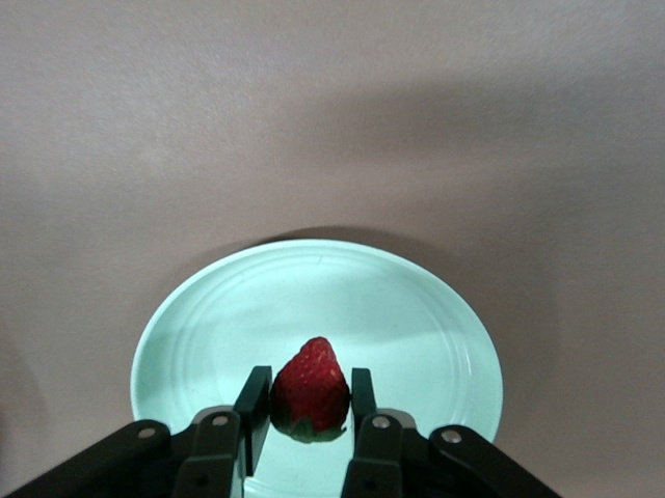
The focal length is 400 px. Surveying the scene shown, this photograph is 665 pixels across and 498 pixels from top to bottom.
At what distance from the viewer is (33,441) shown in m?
0.257

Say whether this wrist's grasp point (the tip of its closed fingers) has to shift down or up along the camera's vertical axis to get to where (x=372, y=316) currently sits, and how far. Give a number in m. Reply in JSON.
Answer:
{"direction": "up", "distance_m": 0.028}

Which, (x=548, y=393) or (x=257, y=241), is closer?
(x=257, y=241)

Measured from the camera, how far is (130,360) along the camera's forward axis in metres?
0.235

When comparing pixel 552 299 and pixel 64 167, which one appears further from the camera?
pixel 552 299

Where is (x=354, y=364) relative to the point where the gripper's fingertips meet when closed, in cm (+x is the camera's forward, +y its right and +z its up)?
(6.4, 2.1, -0.1)

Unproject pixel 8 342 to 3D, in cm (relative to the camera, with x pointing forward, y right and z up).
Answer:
(23.1, -18.9, -5.2)

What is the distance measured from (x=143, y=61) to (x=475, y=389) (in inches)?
9.25

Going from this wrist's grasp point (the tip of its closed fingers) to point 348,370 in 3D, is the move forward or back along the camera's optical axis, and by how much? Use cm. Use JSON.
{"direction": "forward", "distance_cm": 6.5}

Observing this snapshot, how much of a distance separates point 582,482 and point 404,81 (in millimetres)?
281

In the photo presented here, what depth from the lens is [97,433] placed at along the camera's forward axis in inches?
10.01

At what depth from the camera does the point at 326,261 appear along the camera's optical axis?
0.202 meters

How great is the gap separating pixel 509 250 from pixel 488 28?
0.106m

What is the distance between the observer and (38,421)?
251mm

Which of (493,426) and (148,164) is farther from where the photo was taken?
(493,426)

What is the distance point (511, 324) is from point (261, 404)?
0.497ft

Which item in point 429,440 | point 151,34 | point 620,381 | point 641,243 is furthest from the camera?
point 620,381

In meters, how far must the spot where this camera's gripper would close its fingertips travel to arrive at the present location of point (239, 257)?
0.075

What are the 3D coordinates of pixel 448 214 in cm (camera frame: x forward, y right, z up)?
(20.4, 5.7, 2.0)

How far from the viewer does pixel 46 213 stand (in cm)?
20.4

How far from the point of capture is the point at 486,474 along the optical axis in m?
0.094

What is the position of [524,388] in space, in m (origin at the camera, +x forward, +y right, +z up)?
(0.241, 0.113, -0.081)

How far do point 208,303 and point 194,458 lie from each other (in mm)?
123

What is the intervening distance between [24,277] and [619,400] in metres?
0.352

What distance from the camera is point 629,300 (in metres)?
0.220

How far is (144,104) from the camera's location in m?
0.187

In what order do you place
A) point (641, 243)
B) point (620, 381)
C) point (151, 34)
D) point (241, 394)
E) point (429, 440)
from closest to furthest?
point (429, 440)
point (241, 394)
point (151, 34)
point (641, 243)
point (620, 381)
